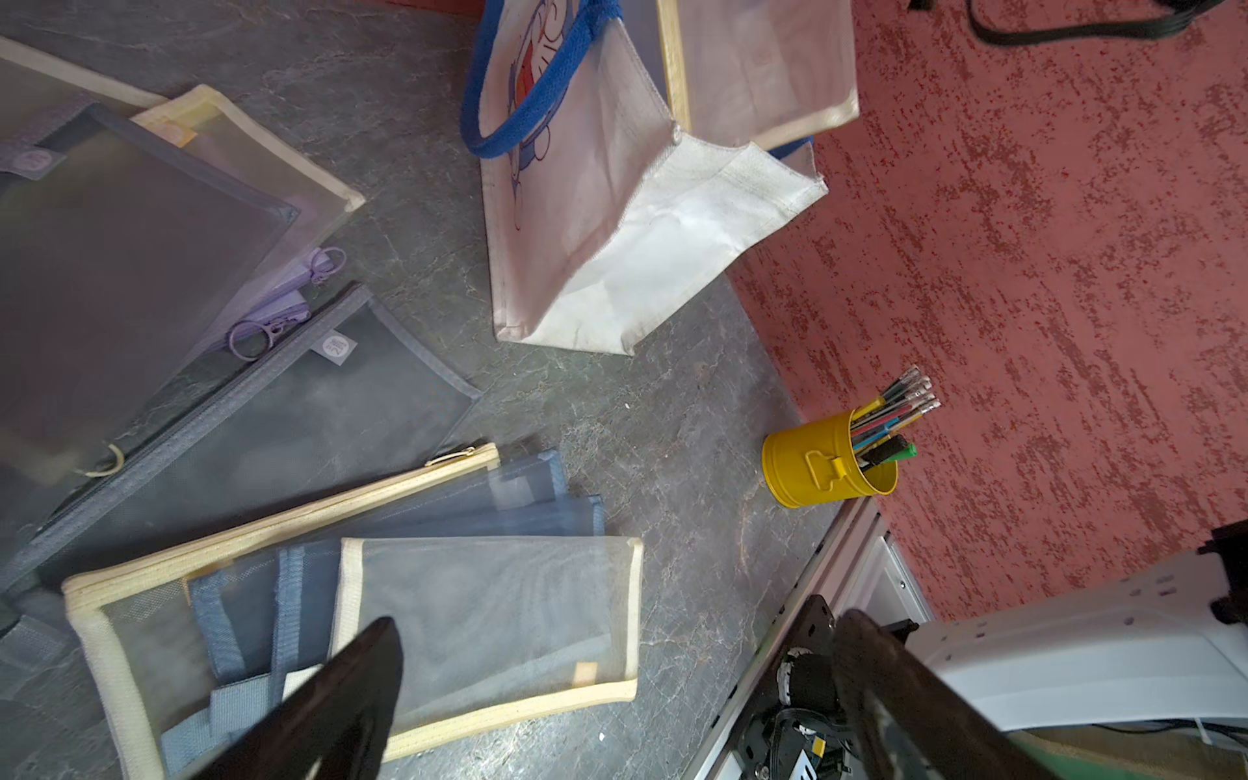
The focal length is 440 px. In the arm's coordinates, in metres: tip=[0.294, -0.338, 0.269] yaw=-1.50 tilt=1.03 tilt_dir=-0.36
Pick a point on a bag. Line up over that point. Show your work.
Bag: pixel (626, 209)
Where the gripper would land: (409, 610)
Error right in the image ≈ 0.053 m
Error up in the image ≈ 0.201 m
Image right, in the arm's axes = (cos(yaw), sin(yaw)) = (cos(-1.50), sin(-1.50)) = (0.071, -0.997)
Image up, in the arm's axes = (-sin(yaw), cos(yaw)) = (0.997, 0.071)
Move = error right × image right + error up × image up = 0.053 × (0.071, -0.997) + 0.201 × (0.997, 0.071) = (0.204, -0.039) m
Target = tip + move = (0.294, -0.338) + (0.204, -0.039) = (0.498, -0.377) m
Distance to move = √(0.204² + (-0.039)²) = 0.208 m
Lined up to begin with (within 0.02 m)? 0.208 ≥ 0.02, so no
